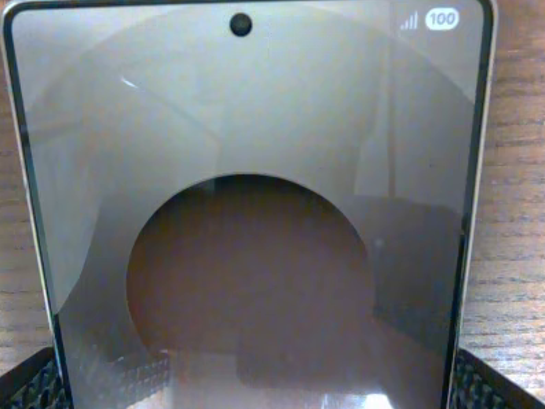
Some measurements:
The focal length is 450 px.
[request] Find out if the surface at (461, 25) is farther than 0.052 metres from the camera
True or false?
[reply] True
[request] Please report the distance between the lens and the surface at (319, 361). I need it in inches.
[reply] Roughly 3.5 inches.
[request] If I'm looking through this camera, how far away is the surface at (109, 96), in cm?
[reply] Estimated at 7.1 centimetres.
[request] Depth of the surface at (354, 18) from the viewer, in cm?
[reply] I'd estimate 6.8 centimetres.
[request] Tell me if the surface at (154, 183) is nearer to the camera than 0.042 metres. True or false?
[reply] False
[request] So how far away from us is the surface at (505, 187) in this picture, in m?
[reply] The camera is 0.087 metres from the surface at (505, 187).
